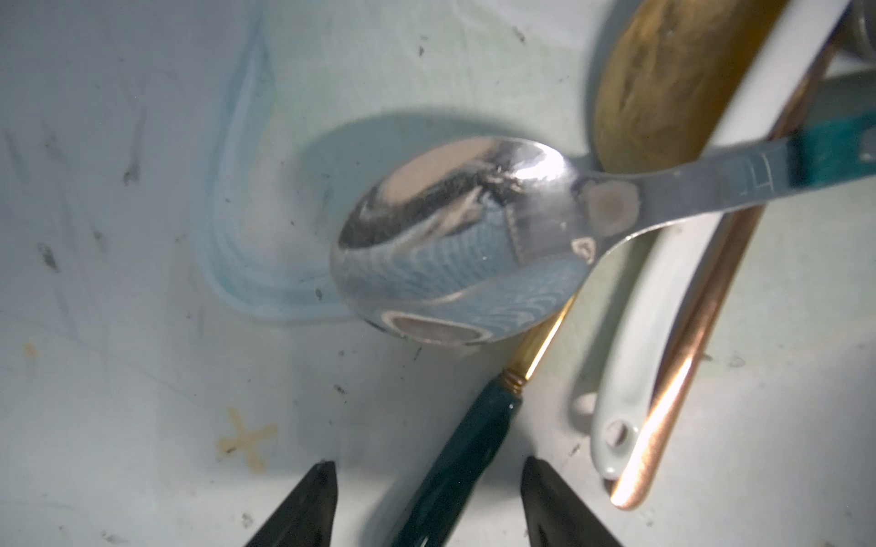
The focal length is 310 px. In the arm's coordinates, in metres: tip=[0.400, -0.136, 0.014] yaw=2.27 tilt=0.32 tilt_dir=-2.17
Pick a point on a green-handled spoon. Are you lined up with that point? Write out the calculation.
Green-handled spoon: at (483, 422)
Going straight down, the gripper lands at: (431, 456)
Offset right in the picture ≈ 0.016 m
Offset up in the picture ≈ 0.013 m
Picture right, in the arm's axes = (cos(yaw), sin(yaw)) = (cos(2.27), sin(2.27)) = (-0.644, 0.765)
Picture up, in the arm's axes = (-sin(yaw), cos(yaw)) = (-0.765, -0.644)
Move = offset right × picture right + offset up × picture up = 0.016 × (-0.644, 0.765) + 0.013 × (-0.765, -0.644) = (-0.020, 0.004) m
Goal = tip + move = (0.400, -0.136) + (-0.020, 0.004) = (0.380, -0.132) m
Length of the move = √((-0.020)² + 0.004²) = 0.02040 m
Lined up (within 0.02 m)? 0.02040 ≥ 0.02, so no
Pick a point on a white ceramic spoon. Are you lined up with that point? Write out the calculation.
White ceramic spoon: at (633, 340)
Going straight down, the gripper lands at: (431, 456)
Offset right in the picture ≈ 0.054 m
Offset up in the picture ≈ 0.038 m
Picture right, in the arm's axes = (cos(yaw), sin(yaw)) = (cos(2.27), sin(2.27)) = (-0.644, 0.765)
Picture up, in the arm's axes = (-sin(yaw), cos(yaw)) = (-0.765, -0.644)
Move = offset right × picture right + offset up × picture up = 0.054 × (-0.644, 0.765) + 0.038 × (-0.765, -0.644) = (-0.064, 0.017) m
Goal = tip + move = (0.400, -0.136) + (-0.064, 0.017) = (0.336, -0.119) m
Length of the move = √((-0.064)² + 0.017²) = 0.066 m
Lined up (within 0.02 m)? 0.066 ≥ 0.02, so no
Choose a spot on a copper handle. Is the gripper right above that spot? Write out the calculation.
Copper handle: at (686, 355)
Going straight down, the gripper lands at: (431, 456)
Offset right in the picture ≈ 0.068 m
Offset up in the picture ≈ 0.036 m
Picture right, in the arm's axes = (cos(yaw), sin(yaw)) = (cos(2.27), sin(2.27)) = (-0.644, 0.765)
Picture up, in the arm's axes = (-sin(yaw), cos(yaw)) = (-0.765, -0.644)
Move = offset right × picture right + offset up × picture up = 0.068 × (-0.644, 0.765) + 0.036 × (-0.765, -0.644) = (-0.071, 0.029) m
Goal = tip + move = (0.400, -0.136) + (-0.071, 0.029) = (0.329, -0.107) m
Length of the move = √((-0.071)² + 0.029²) = 0.077 m
Lined up (within 0.02 m)? 0.077 ≥ 0.02, so no
